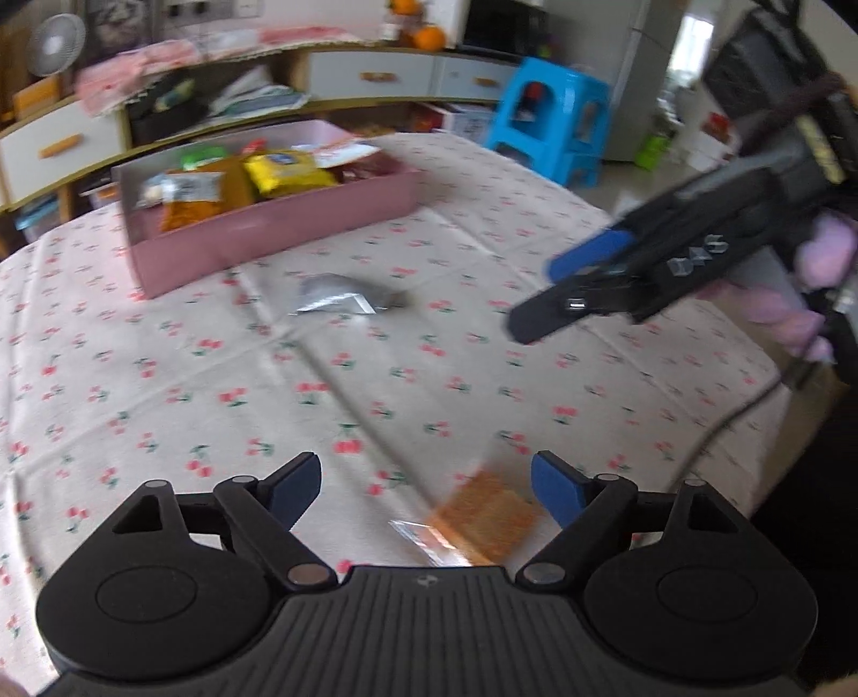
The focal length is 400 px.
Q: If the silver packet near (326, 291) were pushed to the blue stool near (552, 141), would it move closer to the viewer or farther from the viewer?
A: farther
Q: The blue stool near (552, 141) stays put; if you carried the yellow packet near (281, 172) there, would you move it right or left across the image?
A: right
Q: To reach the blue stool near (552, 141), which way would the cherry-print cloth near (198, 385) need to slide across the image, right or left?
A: right
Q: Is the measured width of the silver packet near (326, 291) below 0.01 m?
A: no
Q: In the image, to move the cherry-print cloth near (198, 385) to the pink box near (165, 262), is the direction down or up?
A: up
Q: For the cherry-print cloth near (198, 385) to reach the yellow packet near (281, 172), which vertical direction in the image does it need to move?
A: up
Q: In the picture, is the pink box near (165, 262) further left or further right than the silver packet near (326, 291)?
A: left
